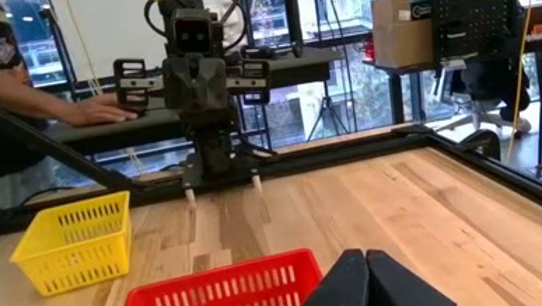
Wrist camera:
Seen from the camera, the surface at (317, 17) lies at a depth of 3664mm.
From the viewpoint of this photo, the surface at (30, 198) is 888mm away.
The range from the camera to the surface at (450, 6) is 2224mm.
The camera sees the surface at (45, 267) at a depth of 494mm.
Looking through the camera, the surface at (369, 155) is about 779mm away.
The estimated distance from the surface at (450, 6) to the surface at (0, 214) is 2143mm.
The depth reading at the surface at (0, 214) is 738mm.
